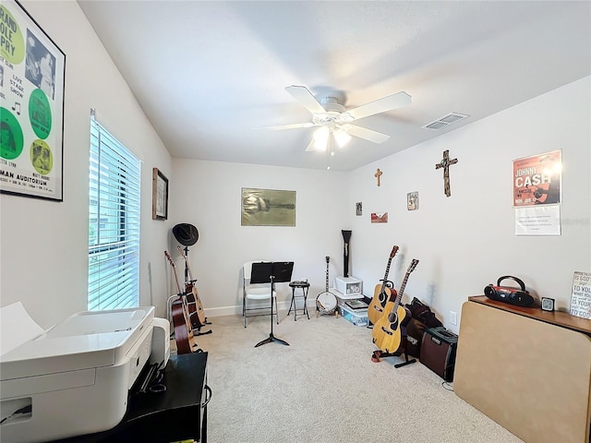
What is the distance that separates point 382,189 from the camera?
375 centimetres

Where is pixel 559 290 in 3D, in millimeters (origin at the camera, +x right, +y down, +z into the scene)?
(1865, 487, 1846)

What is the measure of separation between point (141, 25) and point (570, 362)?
296cm

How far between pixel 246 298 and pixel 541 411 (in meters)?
3.09

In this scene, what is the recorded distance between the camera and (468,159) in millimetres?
2510

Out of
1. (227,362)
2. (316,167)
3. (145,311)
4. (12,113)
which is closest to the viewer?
(12,113)

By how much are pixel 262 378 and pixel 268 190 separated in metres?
2.67

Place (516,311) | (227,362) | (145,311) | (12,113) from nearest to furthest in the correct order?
(12,113) < (145,311) < (516,311) < (227,362)

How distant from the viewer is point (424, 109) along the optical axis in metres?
2.16

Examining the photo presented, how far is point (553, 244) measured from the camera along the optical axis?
74.2 inches

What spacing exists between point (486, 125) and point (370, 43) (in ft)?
5.35

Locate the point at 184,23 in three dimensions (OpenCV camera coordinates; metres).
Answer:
(-0.53, -0.94, 1.24)

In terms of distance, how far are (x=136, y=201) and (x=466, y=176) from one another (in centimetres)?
300

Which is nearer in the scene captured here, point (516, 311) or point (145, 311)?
point (145, 311)

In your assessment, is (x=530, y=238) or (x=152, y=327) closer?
(x=152, y=327)

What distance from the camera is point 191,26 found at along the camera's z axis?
1.26 meters

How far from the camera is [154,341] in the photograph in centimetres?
109

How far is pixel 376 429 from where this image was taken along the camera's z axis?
1.73m

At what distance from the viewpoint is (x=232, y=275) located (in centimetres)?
400

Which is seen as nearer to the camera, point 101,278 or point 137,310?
point 137,310

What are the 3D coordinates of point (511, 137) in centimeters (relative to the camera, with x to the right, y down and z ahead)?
(178, -70, 215)

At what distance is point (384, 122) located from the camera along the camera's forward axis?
2.44 meters

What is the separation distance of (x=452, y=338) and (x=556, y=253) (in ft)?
3.54
